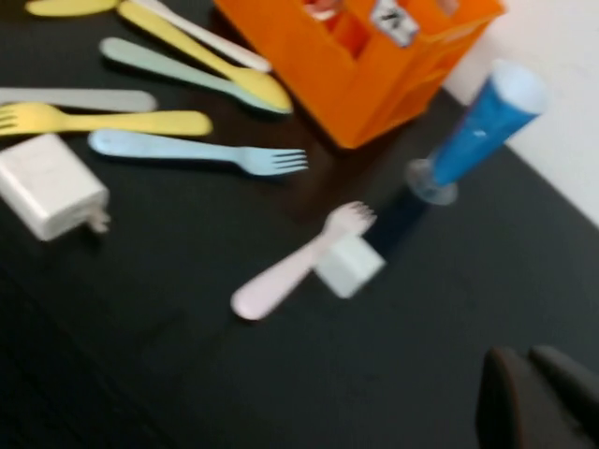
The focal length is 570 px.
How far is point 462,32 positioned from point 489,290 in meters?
0.212

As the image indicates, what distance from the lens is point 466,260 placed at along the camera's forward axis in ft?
1.622

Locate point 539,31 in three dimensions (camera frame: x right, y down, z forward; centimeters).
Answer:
(23.6, -20.1, 55.8)

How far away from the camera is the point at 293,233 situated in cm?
43.1

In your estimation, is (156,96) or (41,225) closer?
(41,225)

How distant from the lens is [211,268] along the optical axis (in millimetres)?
385

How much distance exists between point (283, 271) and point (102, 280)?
0.121m

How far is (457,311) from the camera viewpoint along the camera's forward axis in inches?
17.97

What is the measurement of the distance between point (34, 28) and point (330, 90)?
237mm

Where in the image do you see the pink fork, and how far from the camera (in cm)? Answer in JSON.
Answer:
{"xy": [295, 267], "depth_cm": 40.8}

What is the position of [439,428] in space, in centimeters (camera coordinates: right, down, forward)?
(9.6, 13.1, 39.0)

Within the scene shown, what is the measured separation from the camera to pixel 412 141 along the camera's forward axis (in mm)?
551

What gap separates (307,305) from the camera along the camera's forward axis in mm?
400

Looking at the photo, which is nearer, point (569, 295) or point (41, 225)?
point (41, 225)

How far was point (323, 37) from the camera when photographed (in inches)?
18.75

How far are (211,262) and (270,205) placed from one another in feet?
0.243

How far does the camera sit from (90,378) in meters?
0.318

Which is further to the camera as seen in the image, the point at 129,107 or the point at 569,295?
the point at 569,295
